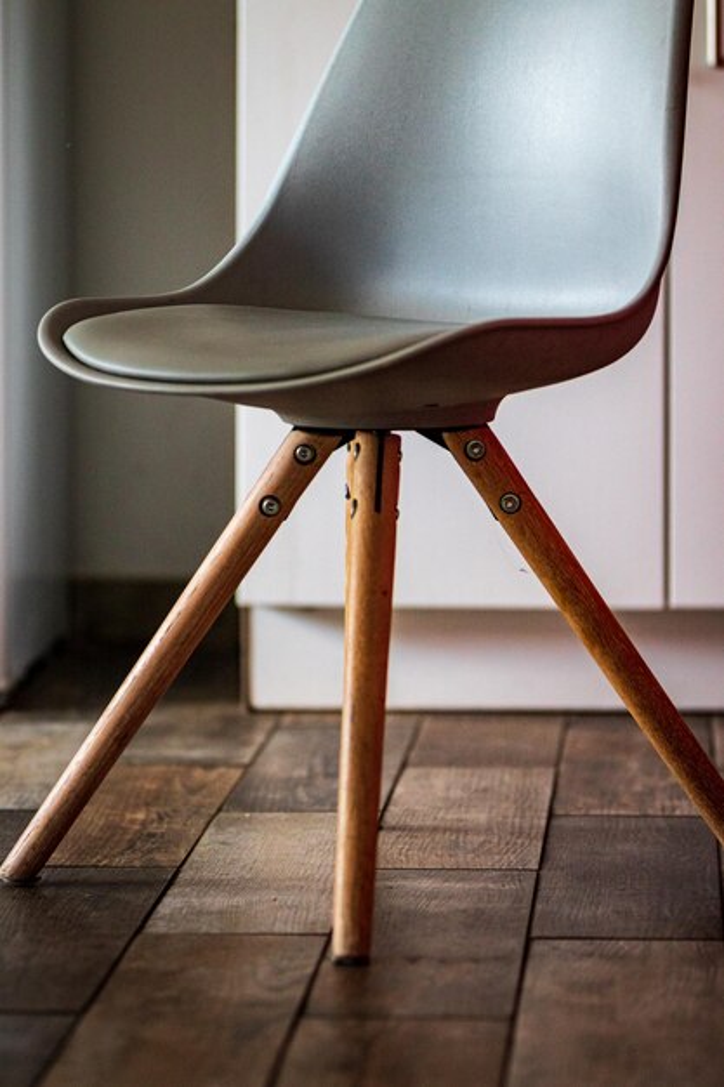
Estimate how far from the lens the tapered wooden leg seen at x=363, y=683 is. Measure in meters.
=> ~1.97 meters.
